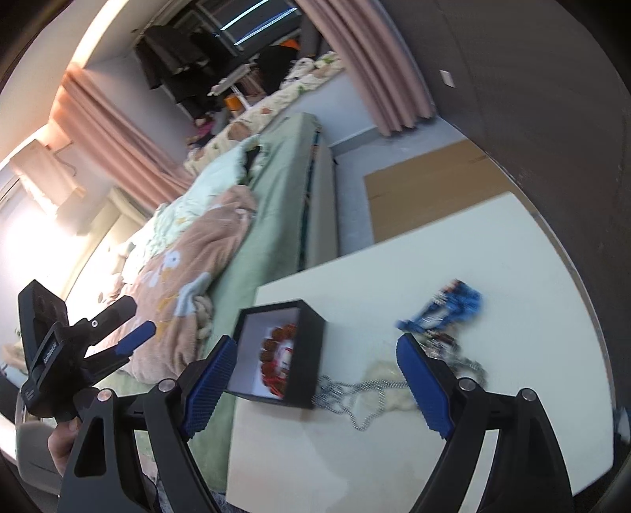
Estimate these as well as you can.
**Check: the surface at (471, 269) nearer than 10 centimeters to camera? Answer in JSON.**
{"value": false}

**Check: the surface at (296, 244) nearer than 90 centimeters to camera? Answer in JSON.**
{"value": true}

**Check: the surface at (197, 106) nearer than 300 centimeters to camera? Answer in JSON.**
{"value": true}

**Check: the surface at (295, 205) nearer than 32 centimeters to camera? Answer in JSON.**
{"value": false}

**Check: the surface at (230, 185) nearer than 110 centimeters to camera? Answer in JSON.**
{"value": true}

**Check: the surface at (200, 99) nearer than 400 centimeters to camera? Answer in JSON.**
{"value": true}

